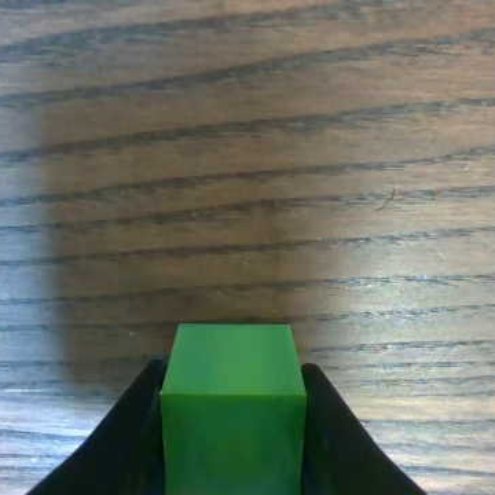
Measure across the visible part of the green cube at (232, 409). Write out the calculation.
Physical size ≈ 2.5 cm
Edge pixels: (162, 409), (304, 409)
Size in pixels = 304 - 162 = 142 px
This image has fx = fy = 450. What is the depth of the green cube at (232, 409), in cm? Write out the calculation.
Depth = focal length * physical size / size in pixels = 450 * 2.5 / 142 = 7.9 cm
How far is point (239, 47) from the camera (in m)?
0.089
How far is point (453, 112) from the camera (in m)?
0.092
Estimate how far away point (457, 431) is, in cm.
11.5
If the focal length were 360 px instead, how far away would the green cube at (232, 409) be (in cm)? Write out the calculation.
Depth = focal length * physical size / size in pixels = 360 * 2.5 / 142 = 6.3 cm
